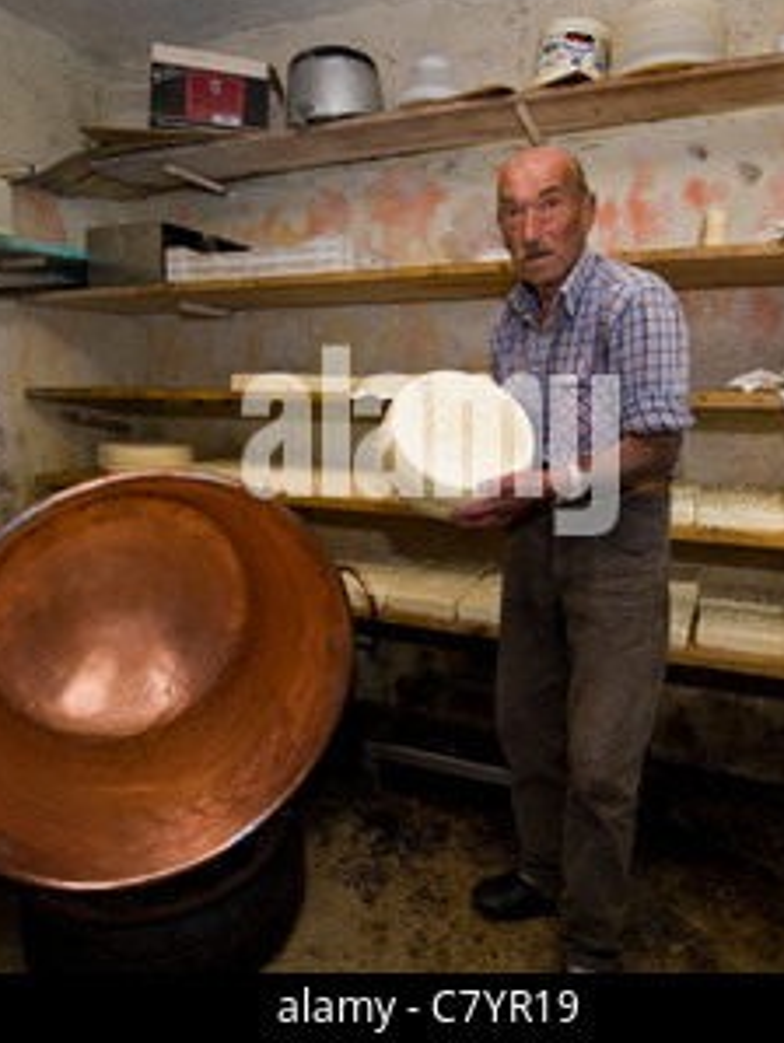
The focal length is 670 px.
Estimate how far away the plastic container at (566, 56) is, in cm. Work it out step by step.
Edges: (537, 51), (610, 51)
Real span ≈ 25.9 cm
Apparent span = 610 - 537 = 73 px
Distance = focal length × real span / apparent span = 670 × 25.9 / 73 = 237.7 cm
